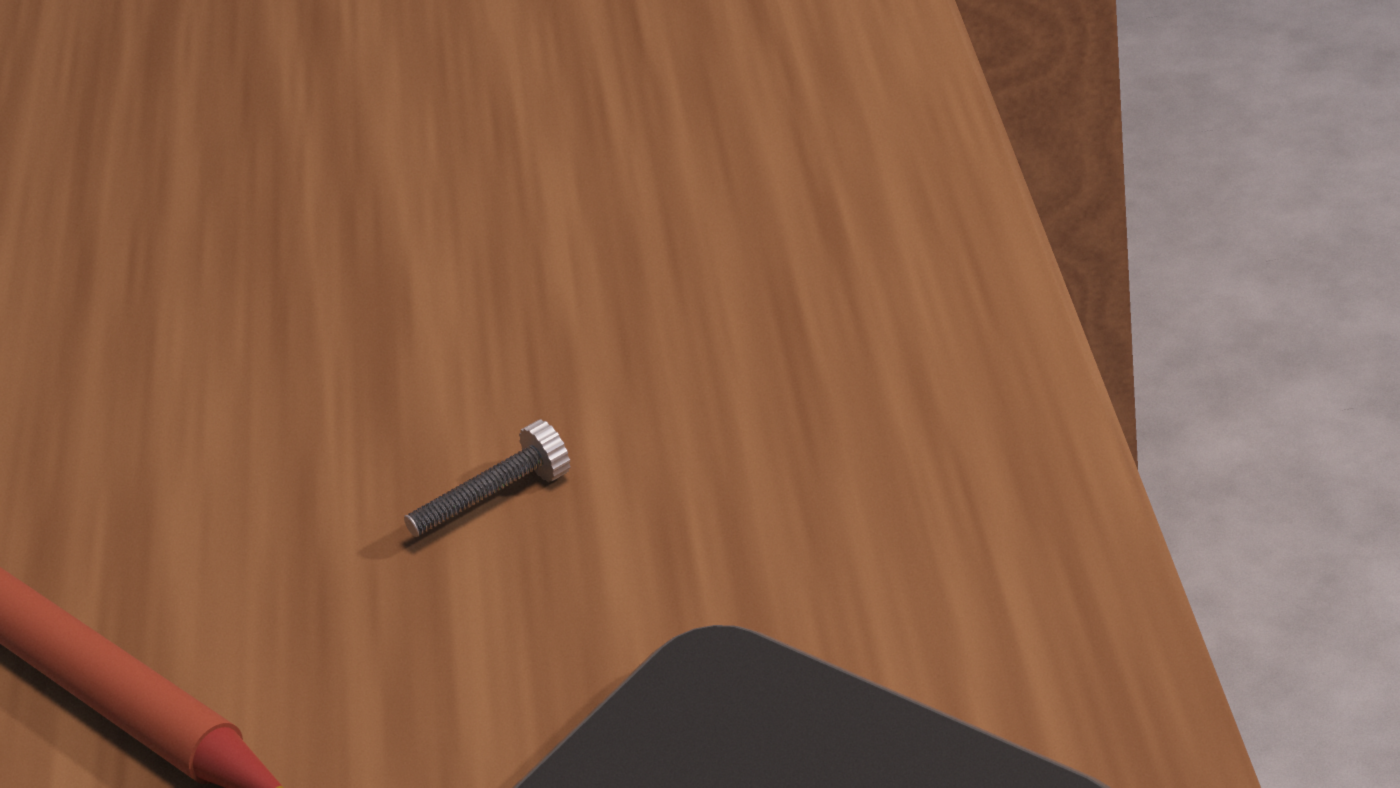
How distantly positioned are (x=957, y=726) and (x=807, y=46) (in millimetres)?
197

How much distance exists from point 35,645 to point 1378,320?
1.318 m

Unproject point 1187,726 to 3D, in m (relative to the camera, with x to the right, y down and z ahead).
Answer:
(0.067, 0.046, 0.383)

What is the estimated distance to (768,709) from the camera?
384 millimetres

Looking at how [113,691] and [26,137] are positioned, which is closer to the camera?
[113,691]

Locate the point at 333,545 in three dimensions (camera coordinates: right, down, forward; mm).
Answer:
(-58, 24, 438)

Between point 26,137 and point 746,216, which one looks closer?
point 746,216

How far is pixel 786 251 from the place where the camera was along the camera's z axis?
485mm

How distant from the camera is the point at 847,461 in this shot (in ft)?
1.435

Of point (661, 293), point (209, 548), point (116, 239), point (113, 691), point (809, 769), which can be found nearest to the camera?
point (809, 769)

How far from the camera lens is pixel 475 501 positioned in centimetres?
43.5

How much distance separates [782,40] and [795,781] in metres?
0.207

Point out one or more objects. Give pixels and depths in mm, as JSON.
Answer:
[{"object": "bolt", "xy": [532, 457], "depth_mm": 439}]

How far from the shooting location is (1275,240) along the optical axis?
1.709 m

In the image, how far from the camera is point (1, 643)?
1.391 ft

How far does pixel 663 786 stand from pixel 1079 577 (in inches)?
2.92

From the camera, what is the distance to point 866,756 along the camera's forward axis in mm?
375

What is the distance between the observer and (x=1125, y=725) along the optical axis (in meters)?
0.384
